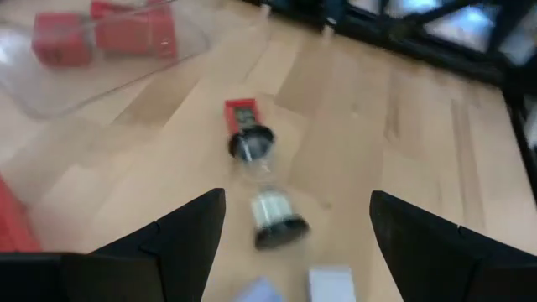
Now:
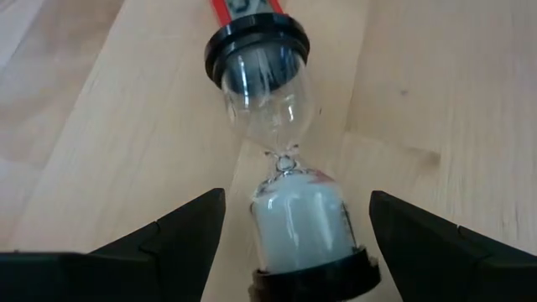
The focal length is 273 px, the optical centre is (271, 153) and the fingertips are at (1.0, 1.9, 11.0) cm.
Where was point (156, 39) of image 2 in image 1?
[193, 127]
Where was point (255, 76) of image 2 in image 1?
[253, 149]
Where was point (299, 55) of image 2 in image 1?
[271, 143]
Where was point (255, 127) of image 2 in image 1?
[252, 172]
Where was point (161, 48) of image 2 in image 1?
[195, 132]
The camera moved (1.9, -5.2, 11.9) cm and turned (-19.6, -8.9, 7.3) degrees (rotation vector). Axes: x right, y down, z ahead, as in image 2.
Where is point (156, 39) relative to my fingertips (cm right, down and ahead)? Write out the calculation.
Match in image 1: (193, 127)
Lens distortion: small
With the camera's turn undone = (193, 127) rotated by (19.6, 8.9, -7.3) degrees = (224, 37)
Parallax in x = 224 - 156 = 68 px
Pixels from centre = 224 - 271 = -47 px
Depth = (focal length × move right - pixels from centre × move ahead) / parallax = (273 × 1.9 - (-47) × 11.9) / 68 = (518.7 - (-559.3)) / 68 = 1078 / 68 = 15.9 cm
Right of the camera = (x - centre x) × depth / focal length = (156 - 271) × 15.9 / 273 = -6.7 cm
Down from the camera = (y - centre y) × depth / focal length = (39 - 153) × 15.9 / 273 = -6.6 cm
Offset = (right, down, depth) - fingertips = (-6.7, -6.6, 15.9) - (1.0, 1.9, 11.0) = (-7.7, -8.5, 4.9) cm
Between the fingers? no
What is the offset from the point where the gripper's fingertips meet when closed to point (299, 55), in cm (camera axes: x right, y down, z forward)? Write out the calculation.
Match in image 1: (271, 143)
Lens distortion: small, but the parallax is too slight for a reliable depth
Depth ≈ 11.5 cm
Right of the camera = (x - centre x) × depth / focal length = (299 - 271) × 11.5 / 273 = 1.2 cm
Down from the camera = (y - centre y) × depth / focal length = (55 - 153) × 11.5 / 273 = -4.1 cm
Offset = (right, down, depth) - fingertips = (1.2, -4.1, 11.5) - (1.0, 1.9, 11.0) = (0.2, -6.0, 0.5) cm
Between the fingers? no
